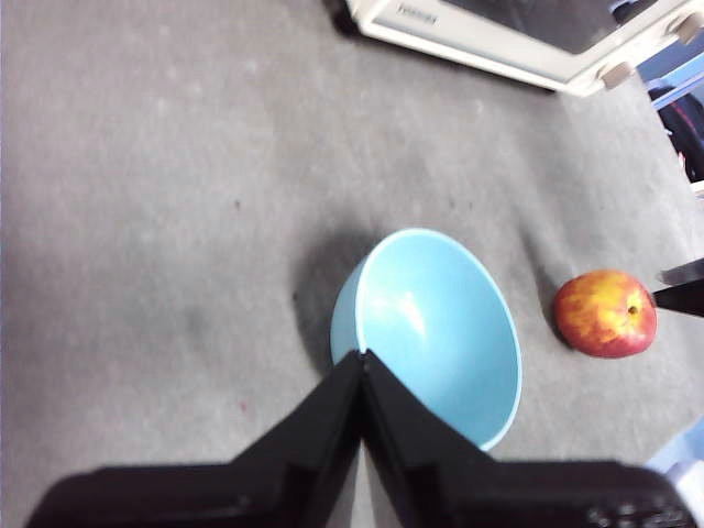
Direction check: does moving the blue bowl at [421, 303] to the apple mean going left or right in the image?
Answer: right
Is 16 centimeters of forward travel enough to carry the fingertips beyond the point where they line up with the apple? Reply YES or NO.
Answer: NO
